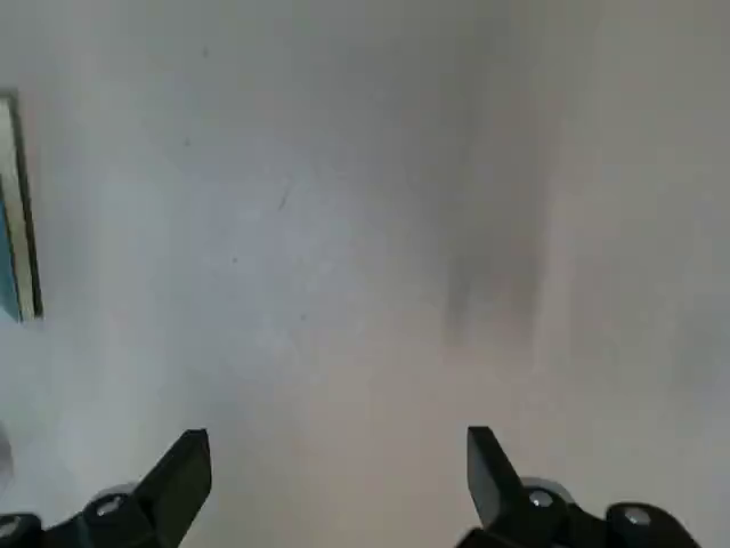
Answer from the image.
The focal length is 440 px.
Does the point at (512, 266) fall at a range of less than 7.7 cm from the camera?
Nope
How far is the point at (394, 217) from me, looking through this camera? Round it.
21 cm
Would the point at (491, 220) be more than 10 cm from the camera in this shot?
Yep
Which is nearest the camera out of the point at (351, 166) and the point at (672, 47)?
The point at (672, 47)
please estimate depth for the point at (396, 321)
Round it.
22 cm
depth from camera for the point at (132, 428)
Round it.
39 cm
